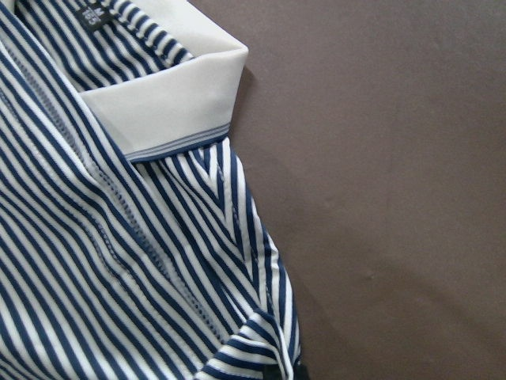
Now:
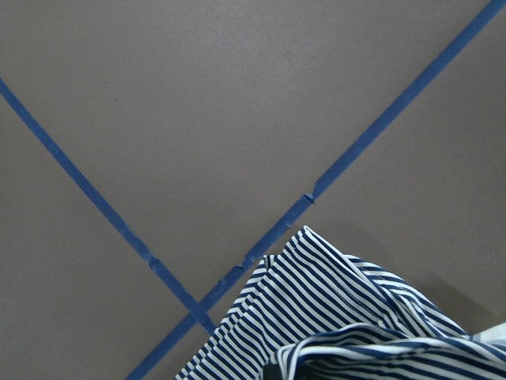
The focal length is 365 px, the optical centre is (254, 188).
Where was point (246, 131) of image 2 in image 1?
out of view
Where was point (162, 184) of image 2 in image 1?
out of view
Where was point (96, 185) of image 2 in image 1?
out of view
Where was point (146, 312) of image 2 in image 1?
out of view
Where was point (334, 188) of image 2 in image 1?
out of view
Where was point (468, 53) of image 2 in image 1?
out of view
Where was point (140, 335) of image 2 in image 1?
out of view
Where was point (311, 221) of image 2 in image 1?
out of view
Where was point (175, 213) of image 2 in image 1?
out of view
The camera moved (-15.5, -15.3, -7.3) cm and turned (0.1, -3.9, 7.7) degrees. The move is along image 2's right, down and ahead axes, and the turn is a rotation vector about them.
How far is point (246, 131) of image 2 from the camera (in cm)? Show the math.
Same point in image 1: out of view, so can't triangulate
Depth by eye ~ 30.5 cm
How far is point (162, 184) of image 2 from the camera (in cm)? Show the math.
Same point in image 1: out of view, so can't triangulate
Depth by eye ~ 31.2 cm
